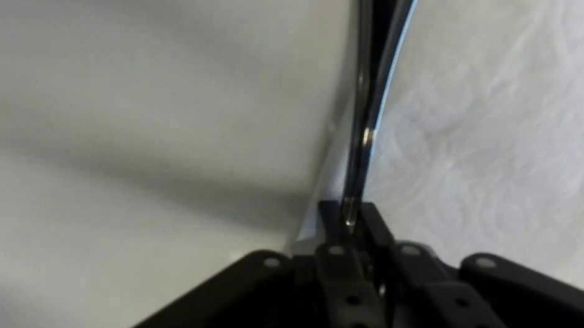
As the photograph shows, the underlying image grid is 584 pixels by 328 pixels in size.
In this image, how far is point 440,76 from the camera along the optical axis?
0.15 metres

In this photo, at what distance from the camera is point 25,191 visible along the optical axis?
0.551 feet

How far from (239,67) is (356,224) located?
0.07m

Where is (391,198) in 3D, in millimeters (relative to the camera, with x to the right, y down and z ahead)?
(38, 13, 177)

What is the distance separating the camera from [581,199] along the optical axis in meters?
0.18

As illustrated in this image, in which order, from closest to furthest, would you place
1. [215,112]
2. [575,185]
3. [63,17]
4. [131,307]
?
[63,17]
[215,112]
[575,185]
[131,307]

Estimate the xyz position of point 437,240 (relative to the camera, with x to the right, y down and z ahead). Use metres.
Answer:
(0.060, 0.032, 0.192)

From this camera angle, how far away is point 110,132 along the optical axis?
0.506 feet

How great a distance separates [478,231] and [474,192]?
0.073 ft

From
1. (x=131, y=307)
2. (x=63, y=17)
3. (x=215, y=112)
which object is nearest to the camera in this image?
(x=63, y=17)

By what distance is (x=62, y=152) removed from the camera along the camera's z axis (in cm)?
15.8

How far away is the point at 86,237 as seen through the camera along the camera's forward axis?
183 mm

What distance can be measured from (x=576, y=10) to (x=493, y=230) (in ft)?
0.29

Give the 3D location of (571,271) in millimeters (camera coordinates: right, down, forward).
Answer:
(123, 48, 208)

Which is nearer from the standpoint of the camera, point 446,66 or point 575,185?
point 446,66

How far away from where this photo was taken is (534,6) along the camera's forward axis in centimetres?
13.7

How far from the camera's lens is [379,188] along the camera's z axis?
174 millimetres

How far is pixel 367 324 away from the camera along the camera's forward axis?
90 millimetres

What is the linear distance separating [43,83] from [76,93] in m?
0.01

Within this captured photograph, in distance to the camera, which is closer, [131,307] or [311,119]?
[311,119]

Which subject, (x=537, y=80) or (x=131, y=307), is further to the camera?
(x=131, y=307)

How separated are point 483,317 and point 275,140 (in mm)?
88
